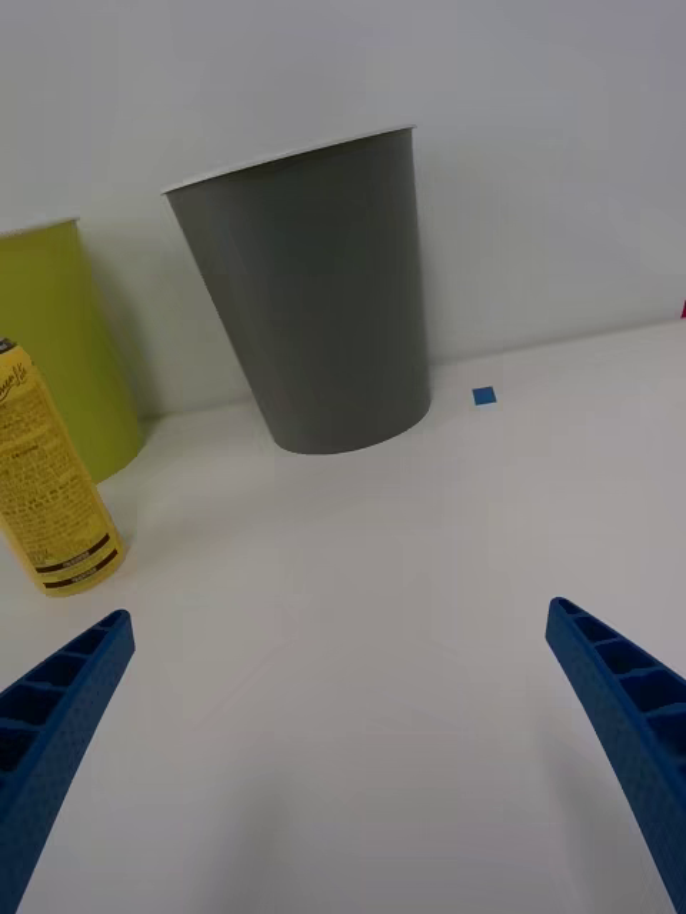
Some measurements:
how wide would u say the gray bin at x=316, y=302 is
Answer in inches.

7

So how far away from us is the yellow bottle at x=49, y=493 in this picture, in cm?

35

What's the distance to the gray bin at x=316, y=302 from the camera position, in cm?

42

